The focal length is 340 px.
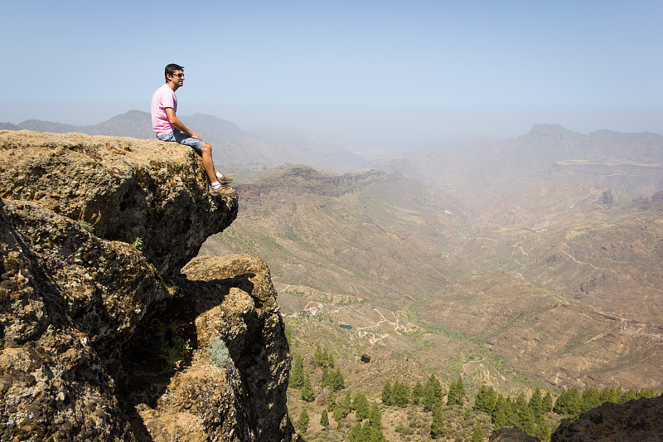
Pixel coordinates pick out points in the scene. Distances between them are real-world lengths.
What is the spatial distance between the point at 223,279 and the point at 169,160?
5.93 meters

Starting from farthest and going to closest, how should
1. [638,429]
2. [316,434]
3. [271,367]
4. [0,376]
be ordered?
[316,434] > [638,429] > [271,367] > [0,376]

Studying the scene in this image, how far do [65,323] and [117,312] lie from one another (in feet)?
5.87

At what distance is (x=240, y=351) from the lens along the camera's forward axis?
1156 centimetres

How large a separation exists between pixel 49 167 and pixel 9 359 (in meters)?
4.84

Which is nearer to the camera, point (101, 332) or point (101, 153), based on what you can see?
point (101, 332)

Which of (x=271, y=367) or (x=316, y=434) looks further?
(x=316, y=434)

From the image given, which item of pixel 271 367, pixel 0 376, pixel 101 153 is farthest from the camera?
pixel 271 367

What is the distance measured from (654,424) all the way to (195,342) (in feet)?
78.5

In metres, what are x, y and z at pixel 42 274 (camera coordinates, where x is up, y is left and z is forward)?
(-0.88, 4.82, 5.68)

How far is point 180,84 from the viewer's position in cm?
1096

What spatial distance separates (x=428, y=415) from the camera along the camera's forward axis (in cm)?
5178

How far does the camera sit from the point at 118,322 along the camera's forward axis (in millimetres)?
7246

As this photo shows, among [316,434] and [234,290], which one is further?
[316,434]

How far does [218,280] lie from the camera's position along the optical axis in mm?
13789

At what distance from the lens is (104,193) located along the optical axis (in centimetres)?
802

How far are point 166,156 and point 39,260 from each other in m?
5.25

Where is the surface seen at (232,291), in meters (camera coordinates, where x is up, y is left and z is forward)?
(-2.53, 3.55, 12.22)

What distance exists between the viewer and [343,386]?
223 feet

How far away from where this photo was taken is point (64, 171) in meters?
7.64

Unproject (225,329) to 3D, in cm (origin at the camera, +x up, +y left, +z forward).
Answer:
(-333, 324, 1046)

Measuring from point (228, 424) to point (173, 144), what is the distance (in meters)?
8.45

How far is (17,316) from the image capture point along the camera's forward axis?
4.64 metres
